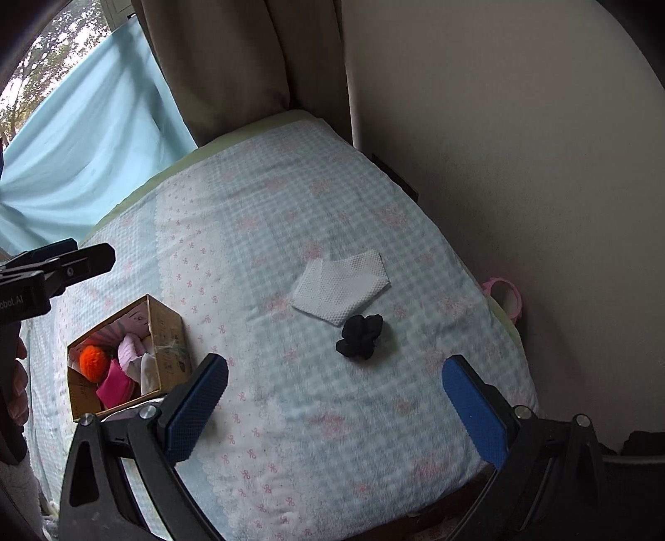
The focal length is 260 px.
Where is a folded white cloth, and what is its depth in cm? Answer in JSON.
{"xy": [340, 287], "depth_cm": 39.3}
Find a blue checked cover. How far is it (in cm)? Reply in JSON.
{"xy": [269, 233], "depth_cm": 46.4}
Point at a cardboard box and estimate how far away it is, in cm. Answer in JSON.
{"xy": [166, 333], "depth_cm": 34.6}
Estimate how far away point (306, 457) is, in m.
0.293
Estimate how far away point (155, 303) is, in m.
0.347
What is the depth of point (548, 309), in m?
0.382
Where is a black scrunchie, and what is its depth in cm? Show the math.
Position in the image: (360, 336)
Edge pixels: (350, 358), (367, 316)
Span in pixels = √((367 - 350)² + (358 - 316)²) = 45 px
Actual span ≈ 6.1 cm
Depth = focal length · actual span / span in pixels = 260 · 6.1 / 45 = 35.2 cm
